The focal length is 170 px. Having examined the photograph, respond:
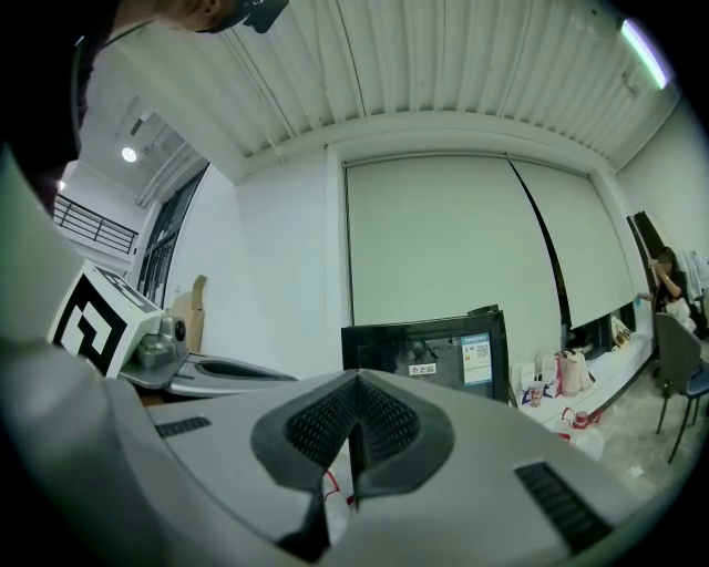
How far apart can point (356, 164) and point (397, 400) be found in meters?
1.875

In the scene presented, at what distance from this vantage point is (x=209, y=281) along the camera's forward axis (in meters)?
1.252

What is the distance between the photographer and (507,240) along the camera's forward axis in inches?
41.71

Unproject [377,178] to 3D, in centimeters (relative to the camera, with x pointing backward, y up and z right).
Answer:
(-139.2, 97.9, 18.1)

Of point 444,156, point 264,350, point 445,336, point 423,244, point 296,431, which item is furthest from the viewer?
point 444,156

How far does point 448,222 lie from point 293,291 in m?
1.260

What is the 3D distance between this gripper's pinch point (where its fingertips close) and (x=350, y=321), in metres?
0.982

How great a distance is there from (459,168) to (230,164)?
2385mm

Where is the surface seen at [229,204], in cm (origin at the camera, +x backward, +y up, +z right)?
(-148.8, 89.2, -141.7)

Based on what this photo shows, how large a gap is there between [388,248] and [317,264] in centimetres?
52.2

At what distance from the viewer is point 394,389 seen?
0.078m

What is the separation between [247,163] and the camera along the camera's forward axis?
1451 millimetres

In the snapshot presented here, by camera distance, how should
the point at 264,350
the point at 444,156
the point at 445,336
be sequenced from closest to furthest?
the point at 445,336, the point at 264,350, the point at 444,156

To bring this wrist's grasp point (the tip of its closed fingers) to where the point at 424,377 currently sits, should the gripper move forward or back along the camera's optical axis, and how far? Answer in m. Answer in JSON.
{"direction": "forward", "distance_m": 0.224}

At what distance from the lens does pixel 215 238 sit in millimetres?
1392

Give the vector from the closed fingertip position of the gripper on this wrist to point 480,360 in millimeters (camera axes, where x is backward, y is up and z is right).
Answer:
(-202, -118, 282)

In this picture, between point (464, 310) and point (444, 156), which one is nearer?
point (464, 310)

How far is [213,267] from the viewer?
1.290 metres

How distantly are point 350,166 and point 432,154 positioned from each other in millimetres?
840

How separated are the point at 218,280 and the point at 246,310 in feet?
1.597

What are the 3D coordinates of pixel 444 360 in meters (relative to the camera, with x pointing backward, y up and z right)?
(-0.330, -0.169, 0.194)

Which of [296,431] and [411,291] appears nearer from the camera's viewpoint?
[296,431]

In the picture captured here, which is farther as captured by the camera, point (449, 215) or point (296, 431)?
point (449, 215)

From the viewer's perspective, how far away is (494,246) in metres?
1.072

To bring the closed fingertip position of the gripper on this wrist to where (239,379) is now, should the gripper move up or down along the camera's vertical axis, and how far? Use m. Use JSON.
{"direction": "down", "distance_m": 0.021}

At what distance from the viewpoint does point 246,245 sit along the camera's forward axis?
1253mm

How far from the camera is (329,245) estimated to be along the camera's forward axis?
1071mm
